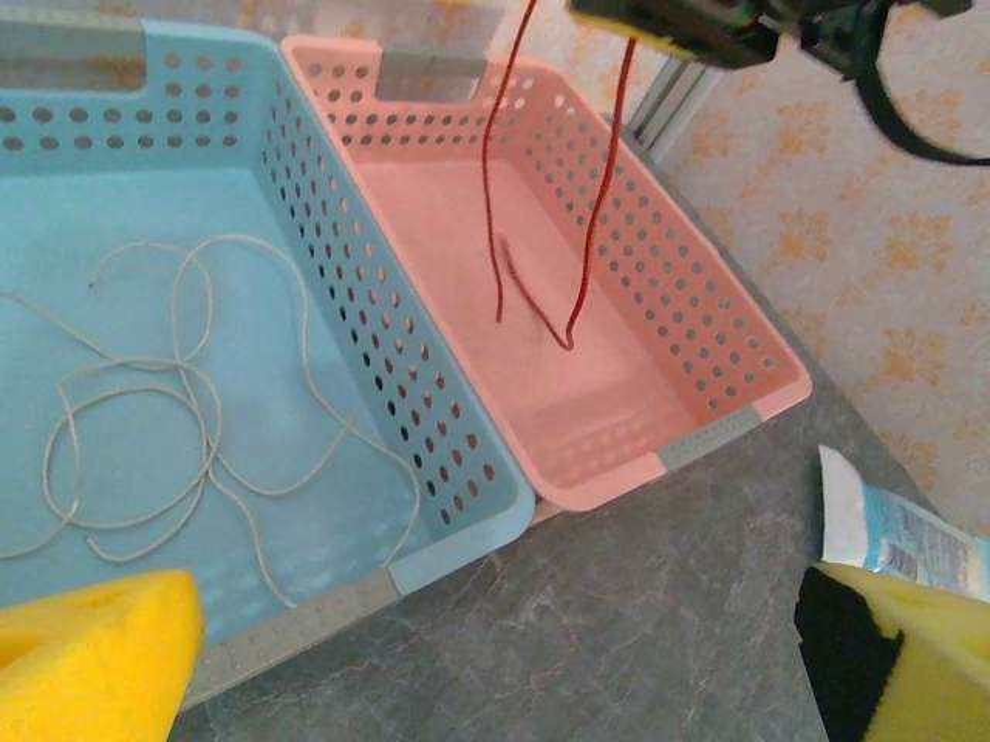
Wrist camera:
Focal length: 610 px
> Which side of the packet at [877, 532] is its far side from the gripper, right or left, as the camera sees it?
right
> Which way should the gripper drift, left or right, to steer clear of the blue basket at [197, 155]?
right
